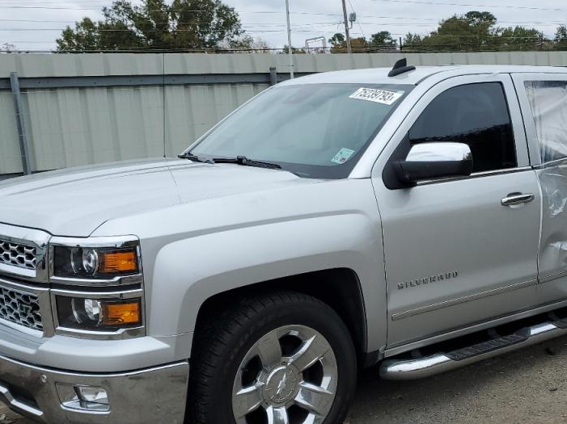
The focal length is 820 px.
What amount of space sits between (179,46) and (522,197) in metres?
59.1

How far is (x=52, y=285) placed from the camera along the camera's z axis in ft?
11.3

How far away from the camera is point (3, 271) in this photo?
370cm

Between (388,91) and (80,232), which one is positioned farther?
(388,91)

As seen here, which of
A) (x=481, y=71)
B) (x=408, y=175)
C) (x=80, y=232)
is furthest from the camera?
(x=481, y=71)

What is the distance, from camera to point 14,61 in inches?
377

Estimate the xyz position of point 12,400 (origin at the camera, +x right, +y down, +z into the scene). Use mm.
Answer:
(-1195, 840, 3743)

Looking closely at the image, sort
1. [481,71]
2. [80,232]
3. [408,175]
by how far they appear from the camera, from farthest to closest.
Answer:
1. [481,71]
2. [408,175]
3. [80,232]

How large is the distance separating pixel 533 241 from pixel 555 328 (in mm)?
591

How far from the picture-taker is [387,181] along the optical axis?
4.16m

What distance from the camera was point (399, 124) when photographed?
4336 mm

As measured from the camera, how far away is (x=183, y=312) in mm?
3445

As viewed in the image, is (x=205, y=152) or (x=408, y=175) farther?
(x=205, y=152)

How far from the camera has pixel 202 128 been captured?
10928 millimetres

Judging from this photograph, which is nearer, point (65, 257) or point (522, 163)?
point (65, 257)

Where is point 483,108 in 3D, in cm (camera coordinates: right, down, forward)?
(117, -61, 475)

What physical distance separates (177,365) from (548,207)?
2528 millimetres

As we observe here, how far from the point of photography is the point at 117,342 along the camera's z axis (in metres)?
3.39

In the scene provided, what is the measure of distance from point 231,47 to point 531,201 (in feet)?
161

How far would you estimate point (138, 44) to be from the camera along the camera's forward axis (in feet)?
207

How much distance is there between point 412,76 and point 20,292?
8.00ft

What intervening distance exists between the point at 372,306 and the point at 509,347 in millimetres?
1043

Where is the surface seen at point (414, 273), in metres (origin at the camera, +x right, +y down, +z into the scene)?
(0.68, 0.32, 4.21)
